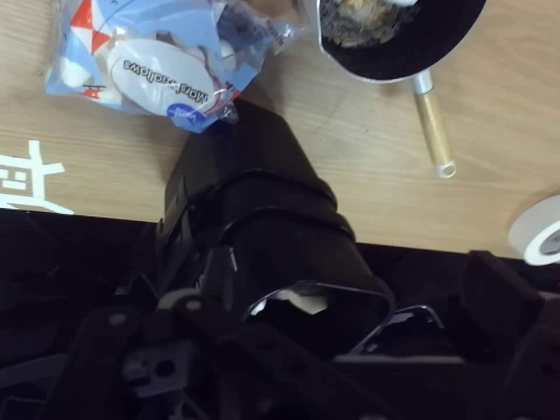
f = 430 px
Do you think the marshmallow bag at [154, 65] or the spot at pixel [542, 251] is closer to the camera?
the marshmallow bag at [154, 65]
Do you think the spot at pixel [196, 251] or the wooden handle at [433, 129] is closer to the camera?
the spot at pixel [196, 251]
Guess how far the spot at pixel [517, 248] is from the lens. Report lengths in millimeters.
about 776mm
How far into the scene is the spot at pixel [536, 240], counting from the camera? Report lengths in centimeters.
about 73.5cm
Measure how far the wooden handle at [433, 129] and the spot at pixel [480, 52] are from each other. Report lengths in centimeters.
about 12.6cm
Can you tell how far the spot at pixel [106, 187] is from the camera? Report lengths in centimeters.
about 52.7cm
